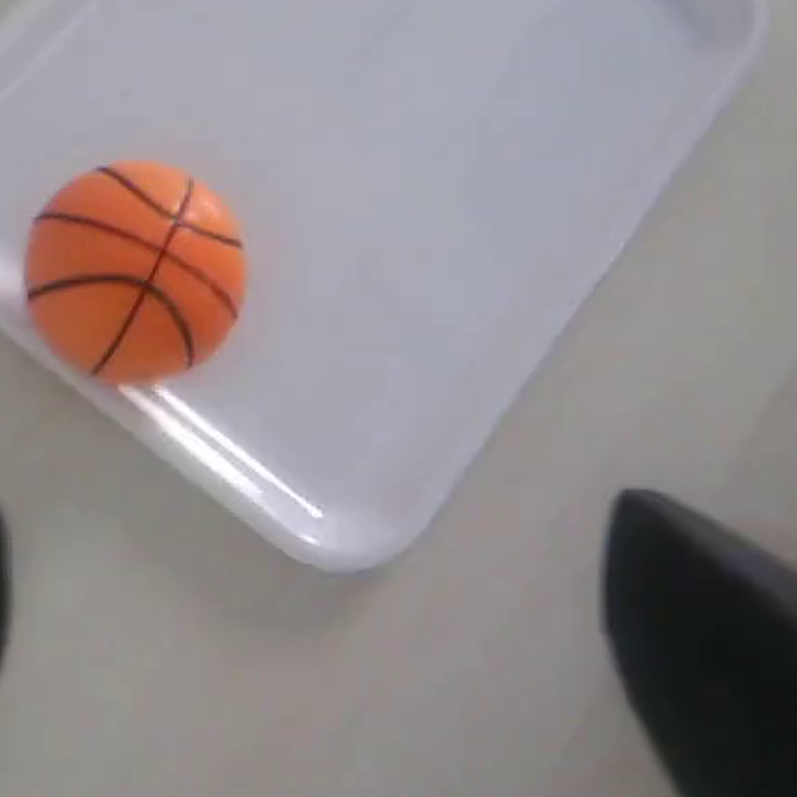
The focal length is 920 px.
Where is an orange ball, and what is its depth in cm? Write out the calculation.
Location: (135, 271)
Opposite edges: (135, 161), (135, 385)
Apparent size = 385 - 161 = 224 px
Physical size ≈ 6.1 cm
Distance from the camera = focal length · physical size / apparent size = 920 · 6.1 / 224 = 25.1 cm
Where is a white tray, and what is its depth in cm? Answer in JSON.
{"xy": [499, 176], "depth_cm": 30.7}
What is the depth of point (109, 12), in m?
0.30
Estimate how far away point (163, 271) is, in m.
0.23
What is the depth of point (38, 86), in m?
0.29
